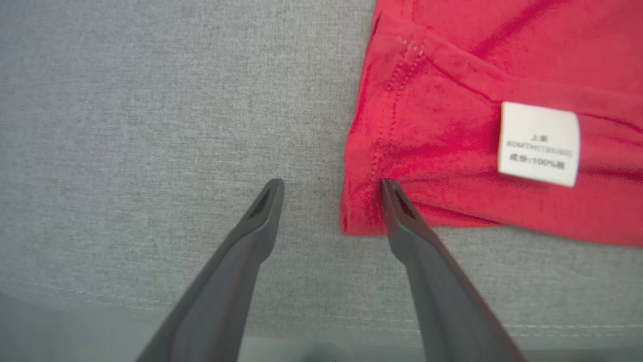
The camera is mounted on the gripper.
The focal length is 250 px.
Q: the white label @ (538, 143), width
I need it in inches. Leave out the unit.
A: 1.2
